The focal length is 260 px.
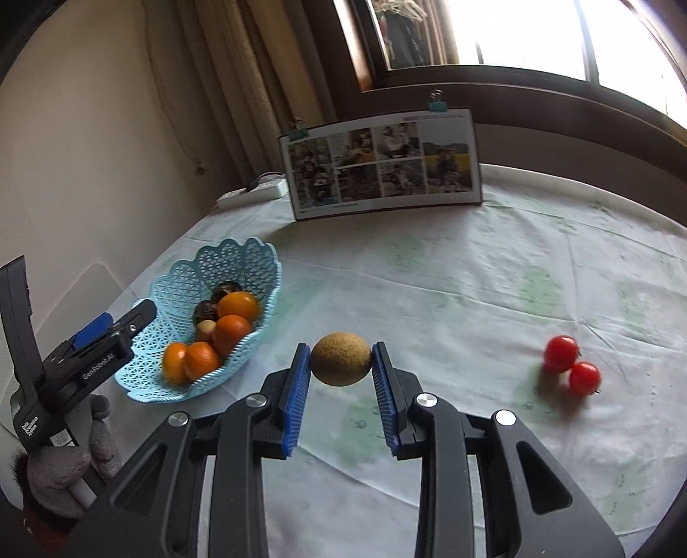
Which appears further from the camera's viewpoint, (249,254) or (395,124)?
(395,124)

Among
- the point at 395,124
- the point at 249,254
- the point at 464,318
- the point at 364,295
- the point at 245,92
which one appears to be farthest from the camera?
the point at 245,92

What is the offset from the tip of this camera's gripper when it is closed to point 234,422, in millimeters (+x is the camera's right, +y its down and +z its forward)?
(-33, 4, -63)

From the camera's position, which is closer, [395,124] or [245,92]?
[395,124]

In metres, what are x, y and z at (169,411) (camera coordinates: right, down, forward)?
(-0.173, 0.129, 0.203)

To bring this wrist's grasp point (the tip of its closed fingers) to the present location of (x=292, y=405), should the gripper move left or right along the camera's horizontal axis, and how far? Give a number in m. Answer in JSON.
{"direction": "left", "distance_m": 0.017}

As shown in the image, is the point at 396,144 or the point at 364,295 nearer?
the point at 364,295

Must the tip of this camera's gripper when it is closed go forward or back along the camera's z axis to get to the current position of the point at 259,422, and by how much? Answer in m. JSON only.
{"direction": "back", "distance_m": 0.058}

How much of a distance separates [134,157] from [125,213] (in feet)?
0.61

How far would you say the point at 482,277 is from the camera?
0.24 meters

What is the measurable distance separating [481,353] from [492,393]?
0.04 metres

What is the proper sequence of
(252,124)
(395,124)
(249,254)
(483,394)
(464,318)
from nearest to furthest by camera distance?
(483,394) → (464,318) → (249,254) → (395,124) → (252,124)

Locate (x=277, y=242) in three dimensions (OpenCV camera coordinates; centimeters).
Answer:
(-9.6, -6.2, 38.6)

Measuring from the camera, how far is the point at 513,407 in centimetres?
14.1

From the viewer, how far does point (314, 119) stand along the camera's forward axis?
0.72 meters

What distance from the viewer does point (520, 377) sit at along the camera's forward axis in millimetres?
155

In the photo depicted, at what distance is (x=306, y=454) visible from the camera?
158mm

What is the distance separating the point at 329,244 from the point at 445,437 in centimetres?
30.3

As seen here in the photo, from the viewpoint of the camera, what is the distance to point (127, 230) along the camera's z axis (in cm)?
62.4

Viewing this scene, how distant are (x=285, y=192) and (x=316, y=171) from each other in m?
0.20

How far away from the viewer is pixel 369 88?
2.220 ft

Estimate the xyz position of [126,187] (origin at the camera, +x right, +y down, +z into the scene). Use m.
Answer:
(-0.673, -0.302, 0.587)

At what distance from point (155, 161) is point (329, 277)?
0.80m

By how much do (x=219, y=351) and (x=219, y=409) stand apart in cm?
5.3

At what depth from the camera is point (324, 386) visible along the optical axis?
0.20 m

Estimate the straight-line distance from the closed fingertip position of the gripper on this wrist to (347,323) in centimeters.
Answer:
11.0

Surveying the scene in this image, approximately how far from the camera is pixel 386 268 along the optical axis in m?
0.28
